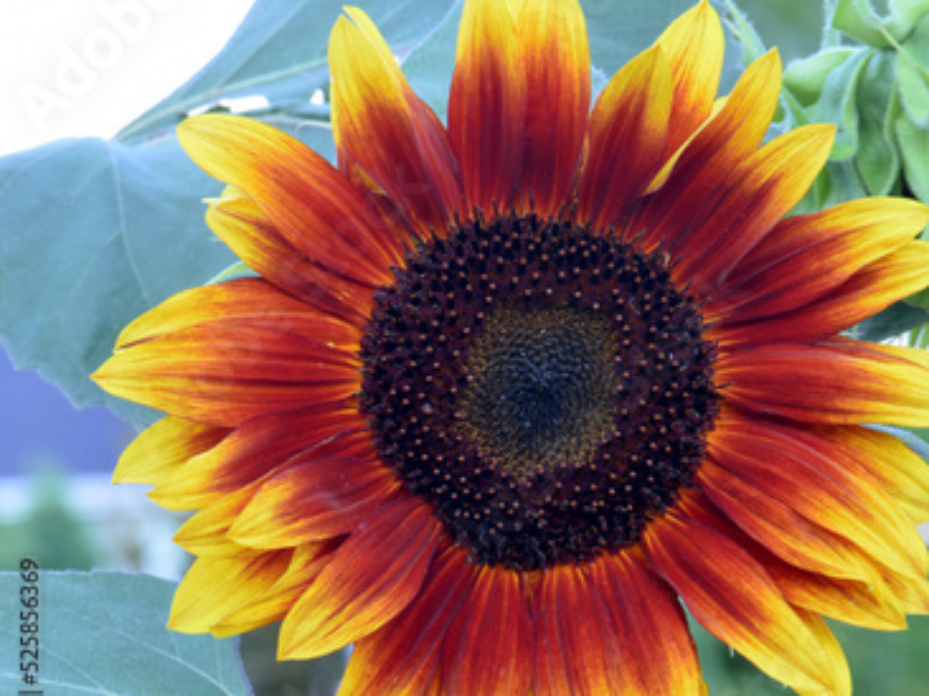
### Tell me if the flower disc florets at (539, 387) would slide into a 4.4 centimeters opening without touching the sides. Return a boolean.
False

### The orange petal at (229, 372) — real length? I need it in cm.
Roughly 4.3 centimeters

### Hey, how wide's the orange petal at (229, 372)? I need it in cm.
Roughly 1.6 centimeters

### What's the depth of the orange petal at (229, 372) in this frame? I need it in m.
Roughly 0.325 meters

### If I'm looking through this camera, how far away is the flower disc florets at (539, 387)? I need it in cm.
Roughly 35.0 centimeters

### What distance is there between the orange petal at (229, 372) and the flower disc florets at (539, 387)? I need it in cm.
Roughly 5.5 centimeters

